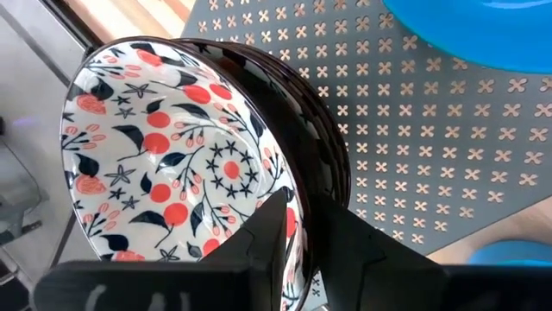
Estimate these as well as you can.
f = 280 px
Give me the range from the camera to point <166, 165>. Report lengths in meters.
0.173 meters
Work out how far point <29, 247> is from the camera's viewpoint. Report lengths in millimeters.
3151 millimeters
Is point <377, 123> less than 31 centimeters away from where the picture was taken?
Yes
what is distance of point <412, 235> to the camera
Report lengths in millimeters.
187 millimeters
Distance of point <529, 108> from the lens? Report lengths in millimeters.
138 millimeters
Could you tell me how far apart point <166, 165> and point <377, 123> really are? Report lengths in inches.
5.3 inches
